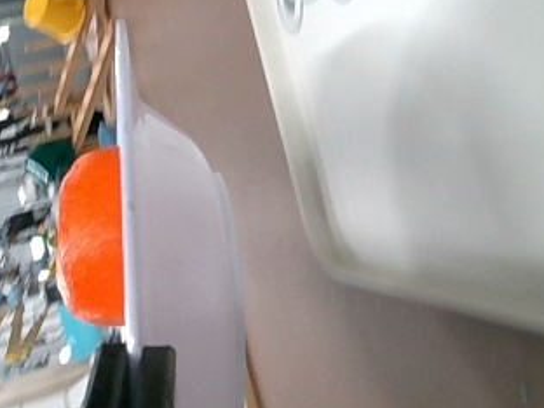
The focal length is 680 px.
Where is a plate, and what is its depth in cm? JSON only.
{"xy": [178, 251], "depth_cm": 17.8}
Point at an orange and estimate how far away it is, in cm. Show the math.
Position in the image: (89, 234)
Edges: (88, 152), (88, 321)
Apparent size = 321 - 152 = 169 px
Real size ≈ 5.9 cm
Distance = focal length · real size / apparent size = 680 · 5.9 / 169 = 23.7 cm
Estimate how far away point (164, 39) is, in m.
0.750
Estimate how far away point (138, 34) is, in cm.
87.5
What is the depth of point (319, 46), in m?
0.387
